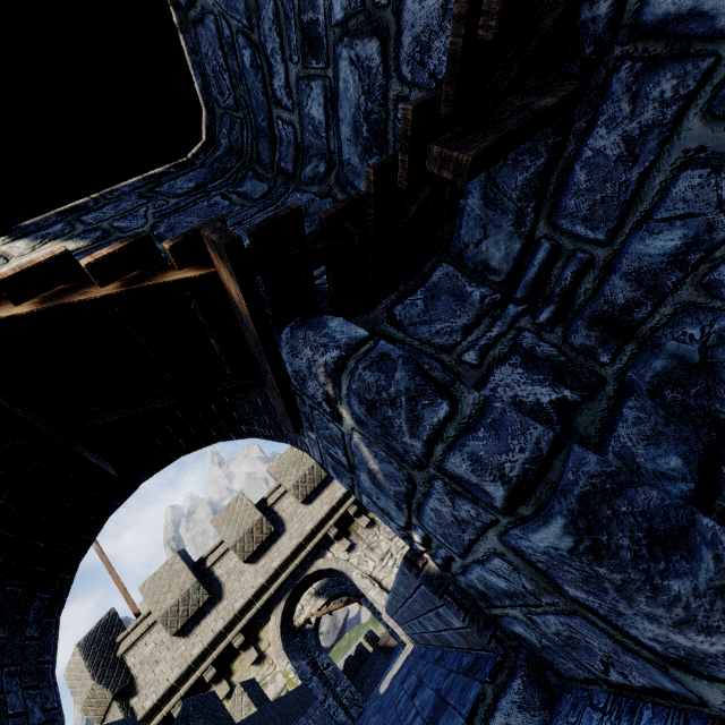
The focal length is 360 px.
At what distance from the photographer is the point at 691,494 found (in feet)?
6.04

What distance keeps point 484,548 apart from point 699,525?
106 cm

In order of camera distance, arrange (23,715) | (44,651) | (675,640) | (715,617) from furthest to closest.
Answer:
(44,651), (23,715), (675,640), (715,617)

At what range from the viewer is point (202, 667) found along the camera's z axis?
10352mm

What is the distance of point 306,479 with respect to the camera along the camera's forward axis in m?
13.1

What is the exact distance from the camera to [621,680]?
2.02m

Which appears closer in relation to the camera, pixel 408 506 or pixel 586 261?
pixel 586 261

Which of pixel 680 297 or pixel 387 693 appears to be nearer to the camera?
pixel 680 297

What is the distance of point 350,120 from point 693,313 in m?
2.73

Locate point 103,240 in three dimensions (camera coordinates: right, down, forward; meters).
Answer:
(-2.38, -1.12, 3.33)

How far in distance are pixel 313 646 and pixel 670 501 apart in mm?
20501

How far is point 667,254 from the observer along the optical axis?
79.6 inches

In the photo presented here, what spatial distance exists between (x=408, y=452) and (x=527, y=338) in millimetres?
1184

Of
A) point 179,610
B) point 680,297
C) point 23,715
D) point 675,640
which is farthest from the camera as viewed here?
point 179,610

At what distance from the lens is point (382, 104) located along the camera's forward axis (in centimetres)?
264

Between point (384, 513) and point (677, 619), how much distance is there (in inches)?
89.9

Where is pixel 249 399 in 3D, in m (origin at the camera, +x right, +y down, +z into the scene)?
(-1.10, 0.36, 3.55)

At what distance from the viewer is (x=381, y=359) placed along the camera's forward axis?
2.10 m

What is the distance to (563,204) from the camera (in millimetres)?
2227

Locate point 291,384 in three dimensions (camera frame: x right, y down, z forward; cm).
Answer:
(-56, 17, 285)

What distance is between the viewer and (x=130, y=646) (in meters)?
10.6

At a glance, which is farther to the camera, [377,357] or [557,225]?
[557,225]

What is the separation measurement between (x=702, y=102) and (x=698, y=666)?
2344 mm
